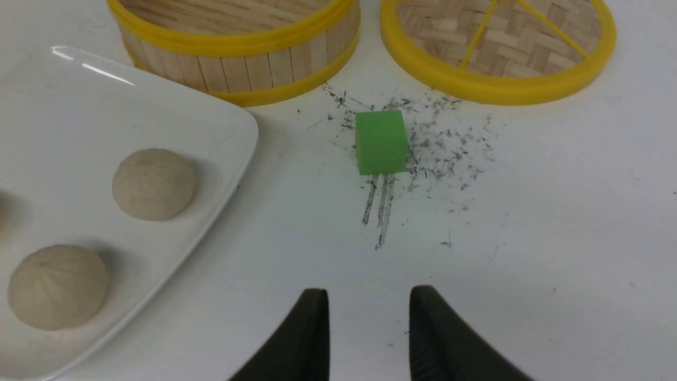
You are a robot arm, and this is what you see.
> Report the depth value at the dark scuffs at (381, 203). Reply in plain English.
The depth is 351 millimeters.
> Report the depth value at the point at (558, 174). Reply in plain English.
The depth is 367 millimeters.
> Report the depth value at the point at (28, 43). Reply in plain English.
The depth is 461 millimeters.
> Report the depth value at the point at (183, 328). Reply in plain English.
The depth is 296 millimeters.
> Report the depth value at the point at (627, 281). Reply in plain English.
The depth is 315 millimeters.
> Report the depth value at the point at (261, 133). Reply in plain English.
The depth is 393 millimeters.
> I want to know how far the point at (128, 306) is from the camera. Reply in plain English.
Around 296 millimeters.
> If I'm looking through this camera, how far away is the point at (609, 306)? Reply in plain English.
It's about 305 millimeters away.
